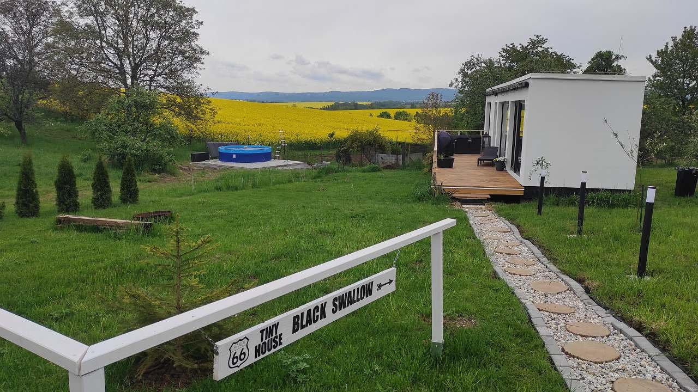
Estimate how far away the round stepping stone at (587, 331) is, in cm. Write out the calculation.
Edge pixels: (565, 327), (610, 331)
Actual size ≈ 38.1 cm
Size in pixels = √((610 − 565)² + (331 − 327)²) = 45 px
Focal length ≈ 460 px
Distance = focal length × actual size / size in pixels = 460 × 38.1 / 45 = 389.5 cm
